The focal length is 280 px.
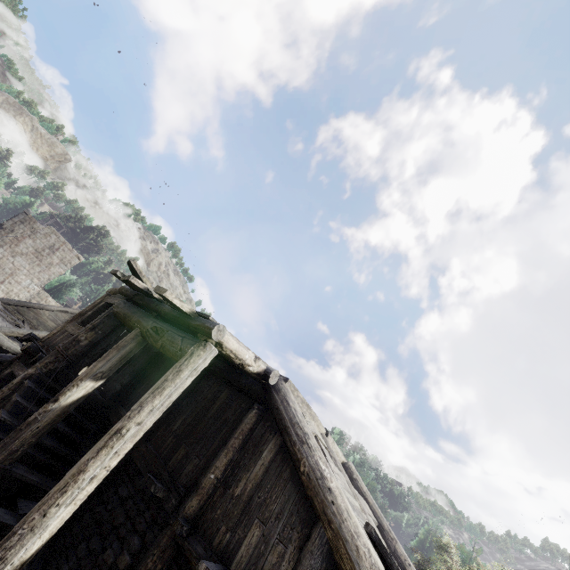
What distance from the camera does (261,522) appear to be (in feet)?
15.2

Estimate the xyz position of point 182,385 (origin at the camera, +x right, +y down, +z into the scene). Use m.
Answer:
(-1.75, 1.71, 4.86)

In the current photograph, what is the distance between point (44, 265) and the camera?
27141 millimetres

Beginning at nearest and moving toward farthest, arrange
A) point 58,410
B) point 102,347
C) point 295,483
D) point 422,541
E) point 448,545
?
point 295,483 < point 58,410 < point 102,347 < point 448,545 < point 422,541

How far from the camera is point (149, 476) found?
18.1 ft

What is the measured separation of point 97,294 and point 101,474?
255 feet

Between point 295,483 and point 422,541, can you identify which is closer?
point 295,483

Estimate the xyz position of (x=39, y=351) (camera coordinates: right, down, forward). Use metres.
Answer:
(-6.91, 1.87, 8.03)

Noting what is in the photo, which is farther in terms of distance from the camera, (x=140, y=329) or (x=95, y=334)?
(x=95, y=334)

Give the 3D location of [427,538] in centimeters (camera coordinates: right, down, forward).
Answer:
(1707, 3045, 3425)

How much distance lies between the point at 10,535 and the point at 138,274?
5.13m

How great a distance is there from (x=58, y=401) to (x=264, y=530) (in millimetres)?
4506

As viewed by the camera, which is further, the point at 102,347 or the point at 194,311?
the point at 102,347

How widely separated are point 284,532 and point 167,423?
3853mm

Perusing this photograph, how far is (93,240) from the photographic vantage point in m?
67.4

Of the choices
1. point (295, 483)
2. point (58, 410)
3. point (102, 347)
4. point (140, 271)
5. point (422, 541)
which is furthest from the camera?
point (422, 541)

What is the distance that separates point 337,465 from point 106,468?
5.19 m

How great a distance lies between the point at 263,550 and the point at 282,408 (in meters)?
2.17

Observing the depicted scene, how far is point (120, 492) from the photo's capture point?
600cm

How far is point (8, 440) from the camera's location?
16.6 ft

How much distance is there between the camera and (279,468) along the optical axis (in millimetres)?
5188

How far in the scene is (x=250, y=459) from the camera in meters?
5.51

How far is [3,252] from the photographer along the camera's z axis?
2500cm
